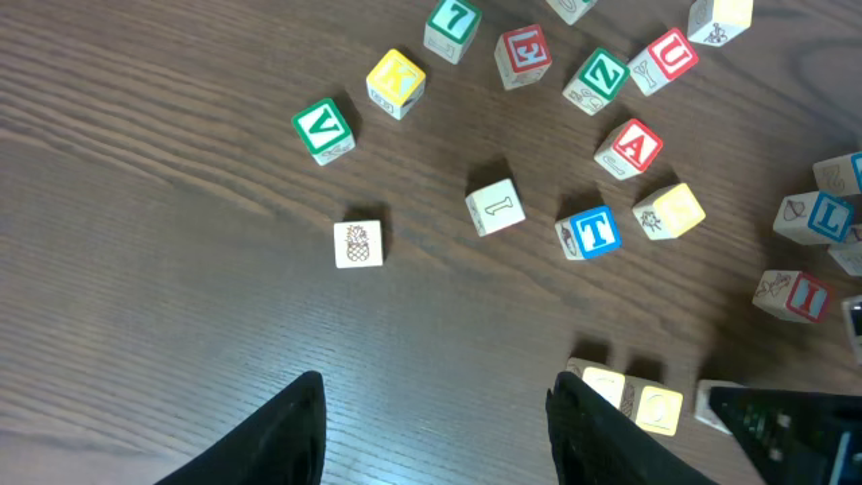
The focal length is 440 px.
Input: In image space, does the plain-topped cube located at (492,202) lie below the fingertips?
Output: Nope.
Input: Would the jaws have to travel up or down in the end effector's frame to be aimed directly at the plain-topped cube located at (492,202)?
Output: down
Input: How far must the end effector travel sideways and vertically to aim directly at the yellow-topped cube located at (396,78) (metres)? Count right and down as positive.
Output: [-0.025, -0.042]
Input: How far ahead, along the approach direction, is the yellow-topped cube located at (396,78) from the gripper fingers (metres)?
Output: 0.244
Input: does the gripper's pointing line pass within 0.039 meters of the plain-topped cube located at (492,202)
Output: Nope.
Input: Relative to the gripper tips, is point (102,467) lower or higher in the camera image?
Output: Lower.
